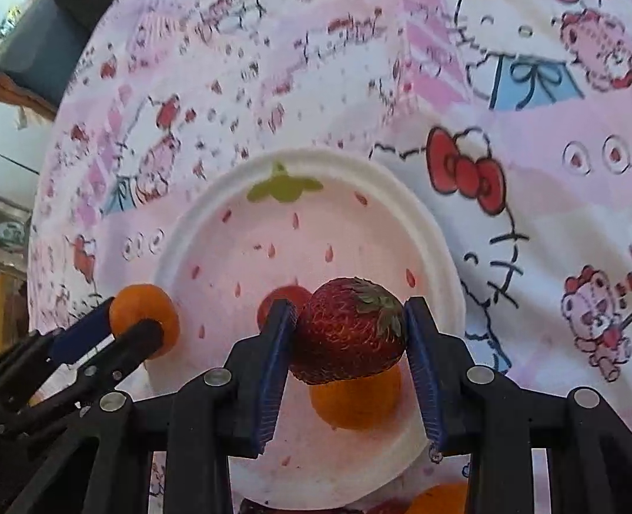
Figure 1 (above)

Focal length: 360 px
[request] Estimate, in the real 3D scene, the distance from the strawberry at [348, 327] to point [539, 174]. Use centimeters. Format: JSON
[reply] {"estimate_cm": 10.4}
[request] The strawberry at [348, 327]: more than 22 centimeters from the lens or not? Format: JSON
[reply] {"estimate": false}
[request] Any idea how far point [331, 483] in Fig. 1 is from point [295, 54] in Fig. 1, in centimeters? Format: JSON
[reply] {"estimate_cm": 27.4}
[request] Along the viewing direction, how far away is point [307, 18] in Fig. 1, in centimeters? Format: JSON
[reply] {"estimate_cm": 24.7}
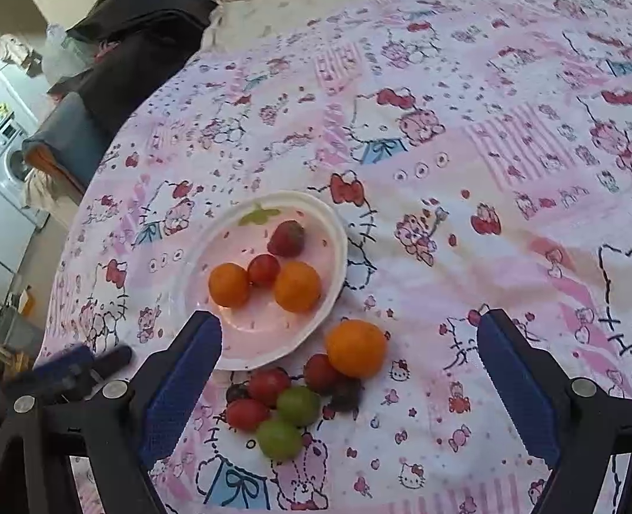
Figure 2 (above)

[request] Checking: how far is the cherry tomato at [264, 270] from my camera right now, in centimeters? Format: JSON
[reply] {"estimate_cm": 34.1}
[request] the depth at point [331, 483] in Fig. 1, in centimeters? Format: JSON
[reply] {"estimate_cm": 15.2}
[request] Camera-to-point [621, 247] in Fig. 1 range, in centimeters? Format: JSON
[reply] {"estimate_cm": 10.9}
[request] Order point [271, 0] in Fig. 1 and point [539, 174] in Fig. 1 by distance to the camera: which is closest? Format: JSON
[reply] {"estimate": "point [539, 174] in Fig. 1"}
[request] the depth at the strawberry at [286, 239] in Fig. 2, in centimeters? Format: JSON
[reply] {"estimate_cm": 35.1}
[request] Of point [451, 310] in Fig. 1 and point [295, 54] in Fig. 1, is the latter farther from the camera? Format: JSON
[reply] {"estimate": true}
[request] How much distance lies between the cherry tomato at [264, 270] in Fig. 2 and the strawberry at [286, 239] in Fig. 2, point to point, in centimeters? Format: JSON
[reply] {"estimate_cm": 3.7}
